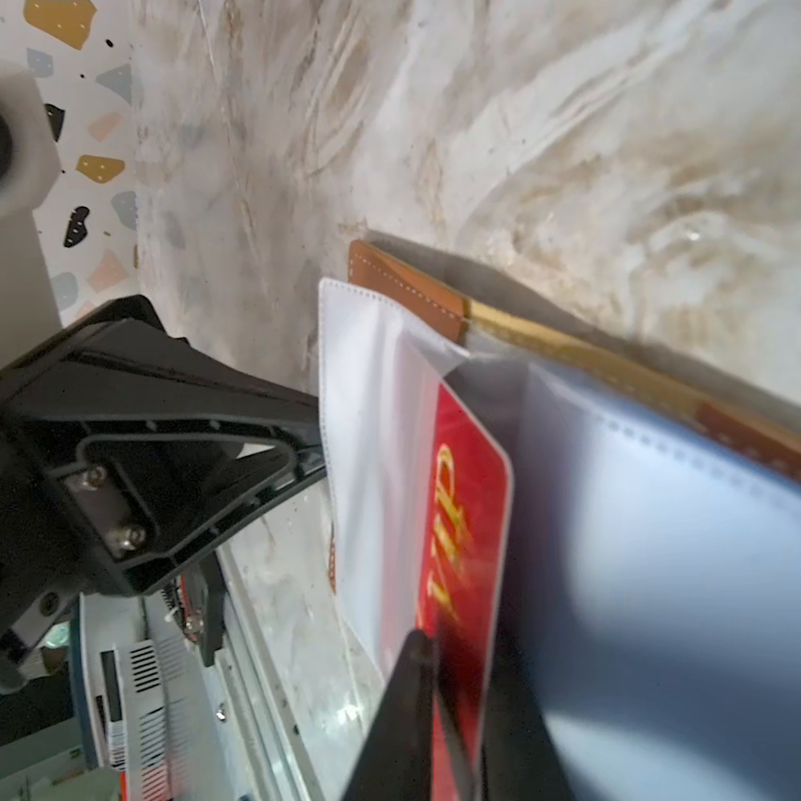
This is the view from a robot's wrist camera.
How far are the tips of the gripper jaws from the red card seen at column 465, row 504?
31 mm

